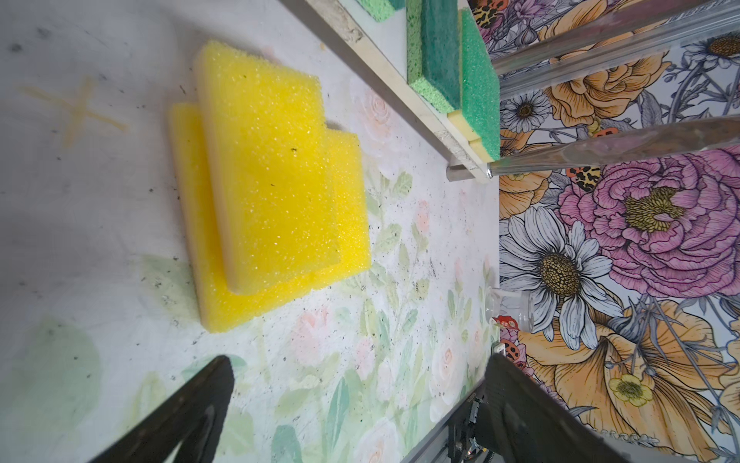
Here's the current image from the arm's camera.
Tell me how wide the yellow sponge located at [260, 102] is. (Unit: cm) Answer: Just about 6.7 cm.
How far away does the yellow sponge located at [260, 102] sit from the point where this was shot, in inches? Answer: It's 5.4 in away.
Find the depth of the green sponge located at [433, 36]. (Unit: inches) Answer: Depth: 8.3 in.
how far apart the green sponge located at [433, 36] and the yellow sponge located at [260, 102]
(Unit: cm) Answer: About 15.6 cm apart.
